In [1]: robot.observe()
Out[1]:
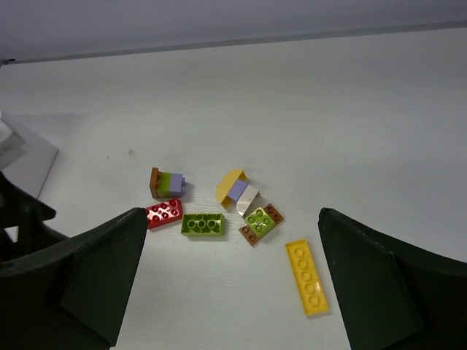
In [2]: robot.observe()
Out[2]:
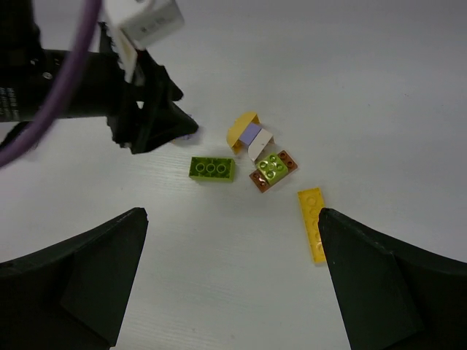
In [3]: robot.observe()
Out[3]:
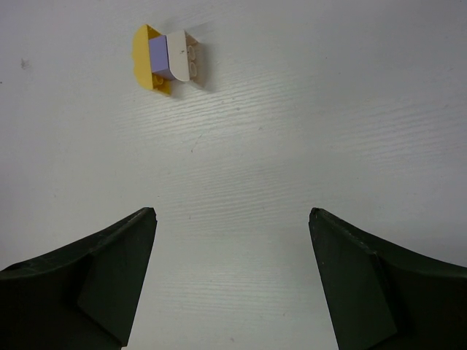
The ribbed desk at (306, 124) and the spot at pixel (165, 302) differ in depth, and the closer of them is the ribbed desk at (306, 124).
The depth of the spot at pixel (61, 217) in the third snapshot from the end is 52.5 cm.
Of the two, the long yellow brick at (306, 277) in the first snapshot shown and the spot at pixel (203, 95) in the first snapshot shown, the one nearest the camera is the long yellow brick at (306, 277) in the first snapshot shown.
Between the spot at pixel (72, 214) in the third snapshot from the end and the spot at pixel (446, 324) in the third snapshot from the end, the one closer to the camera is the spot at pixel (446, 324) in the third snapshot from the end.
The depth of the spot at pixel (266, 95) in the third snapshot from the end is 53.3 cm.
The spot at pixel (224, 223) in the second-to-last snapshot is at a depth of 41.0 cm.
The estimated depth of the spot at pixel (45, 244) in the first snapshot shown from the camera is 28.8 cm.
